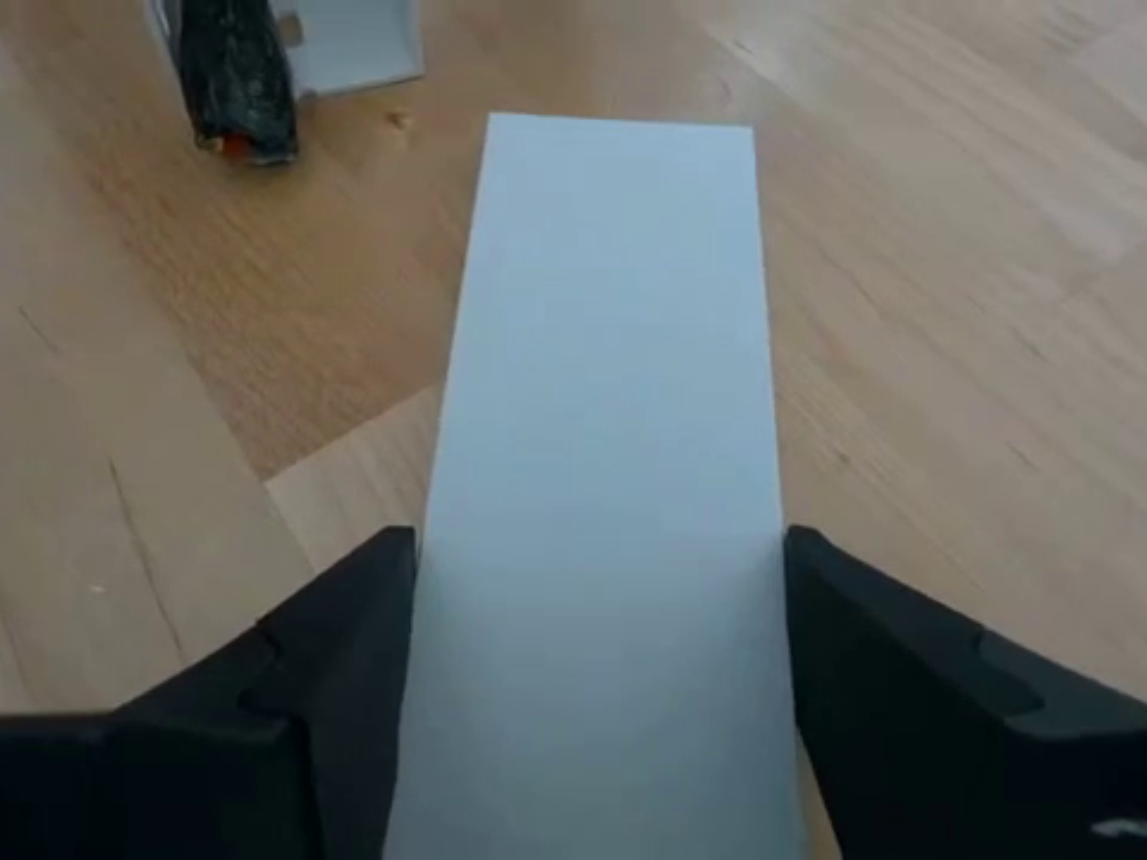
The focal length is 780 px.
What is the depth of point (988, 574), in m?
0.116
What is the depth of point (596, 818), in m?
0.093
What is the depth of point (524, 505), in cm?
11.0
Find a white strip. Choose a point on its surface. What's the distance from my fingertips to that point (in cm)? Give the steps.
Where the fingertips would meet: at (586, 564), depth ≈ 10.9 cm
White strip: at (598, 717), depth ≈ 9.7 cm
Ahead = object depth − fingertip depth = 9.7 − 10.9 = -1.2 cm
Right of the fingertips ≈ 0.0 cm
Down from the fingertips ≈ 1.7 cm
Total distance = √(ahead² + right² + down²) = √((-1.2)² + 0.0² + 1.7²) = 2.1 cm
